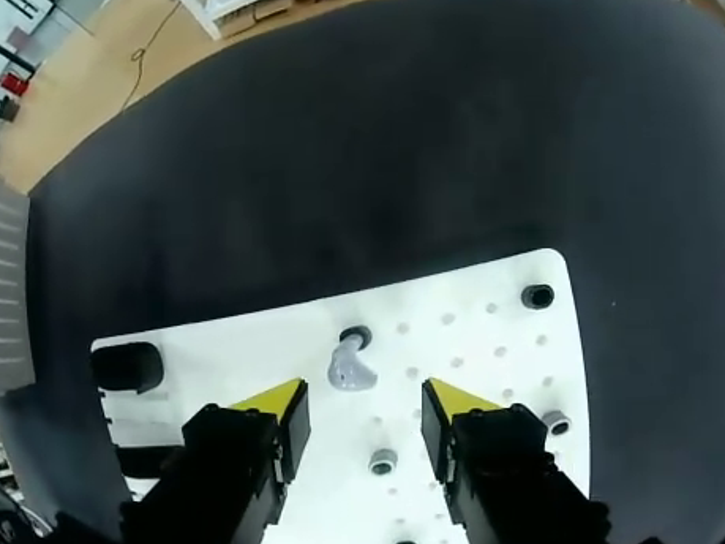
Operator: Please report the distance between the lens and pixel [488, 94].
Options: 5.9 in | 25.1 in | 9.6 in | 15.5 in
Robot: 5.9 in
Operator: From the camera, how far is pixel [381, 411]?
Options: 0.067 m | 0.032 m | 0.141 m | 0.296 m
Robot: 0.141 m
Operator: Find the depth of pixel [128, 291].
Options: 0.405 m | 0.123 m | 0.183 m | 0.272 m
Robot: 0.183 m
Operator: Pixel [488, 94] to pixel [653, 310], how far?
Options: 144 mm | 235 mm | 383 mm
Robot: 144 mm
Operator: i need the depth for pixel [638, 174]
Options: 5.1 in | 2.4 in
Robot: 5.1 in
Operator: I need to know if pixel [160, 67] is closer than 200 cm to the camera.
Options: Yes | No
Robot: Yes
